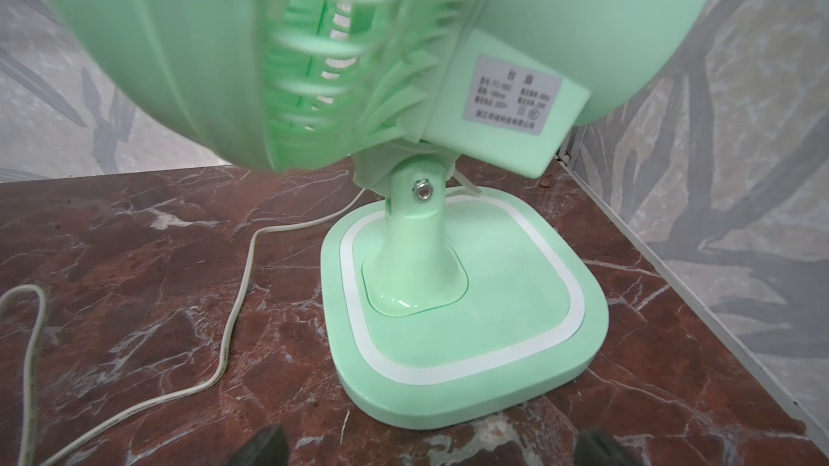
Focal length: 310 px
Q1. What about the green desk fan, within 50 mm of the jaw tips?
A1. nope

